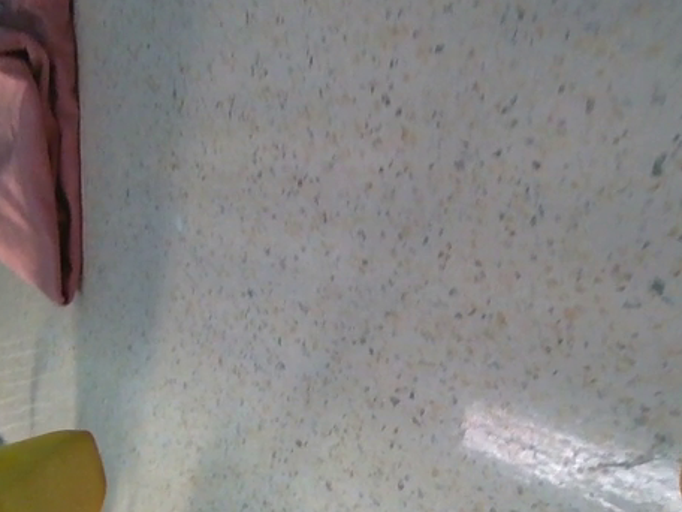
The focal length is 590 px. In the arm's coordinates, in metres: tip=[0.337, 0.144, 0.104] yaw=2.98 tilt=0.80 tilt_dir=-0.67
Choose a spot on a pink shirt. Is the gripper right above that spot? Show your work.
Pink shirt: pixel (6, 132)
Going straight down, the gripper lands at: (619, 338)
Error right in the picture ≈ -0.436 m
Error up in the picture ≈ 0.085 m
Picture right, in the arm's axes = (cos(yaw), sin(yaw)) = (cos(2.98), sin(2.98)) = (-0.987, 0.161)
Picture up, in the arm's axes = (-sin(yaw), cos(yaw)) = (-0.161, -0.987)
Move = error right × picture right + error up × picture up = -0.436 × (-0.987, 0.161) + 0.085 × (-0.161, -0.987) = (0.417, -0.154) m
Goal = tip + move = (0.337, 0.144) + (0.417, -0.154) = (0.754, -0.010) m
Distance to move = √(0.417² + (-0.154)²) = 0.445 m
Lined up (within 0.02 m)? 0.445 ≥ 0.02, so no
